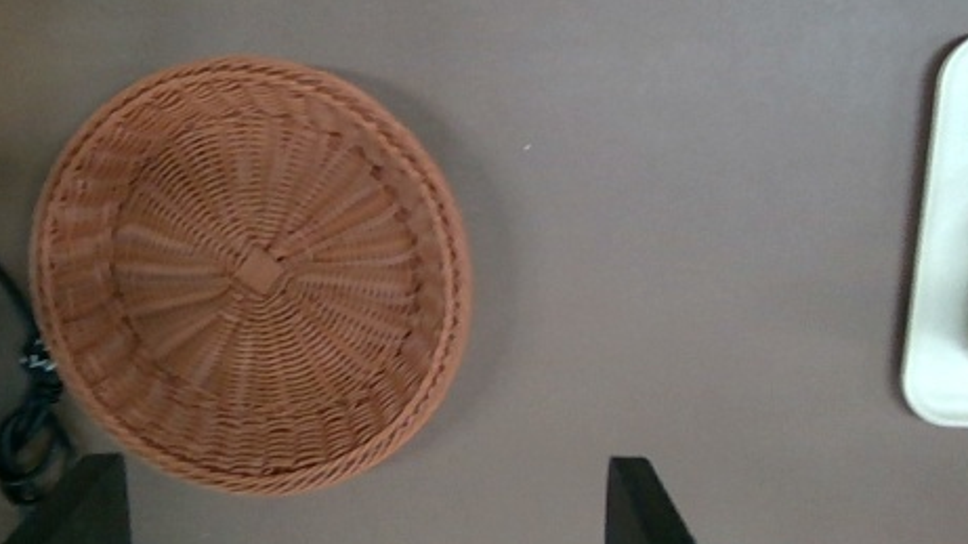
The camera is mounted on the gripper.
(1) Set the gripper width for the basket: how wide is it? I need it in mm. Digits only.
Solution: 291
(2) Guess how far the basket is from the lens. I need it in mm. Digits only.
Solution: 563
